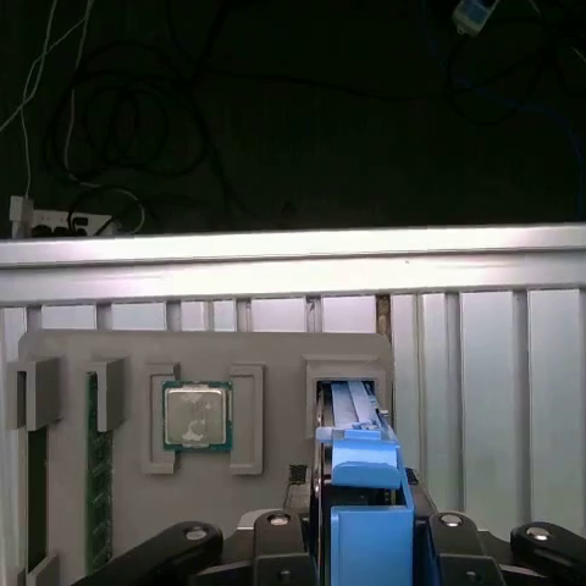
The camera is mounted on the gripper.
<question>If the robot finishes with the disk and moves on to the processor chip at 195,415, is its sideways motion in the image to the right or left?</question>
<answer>left</answer>
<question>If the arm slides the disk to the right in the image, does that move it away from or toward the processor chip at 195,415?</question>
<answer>away from</answer>
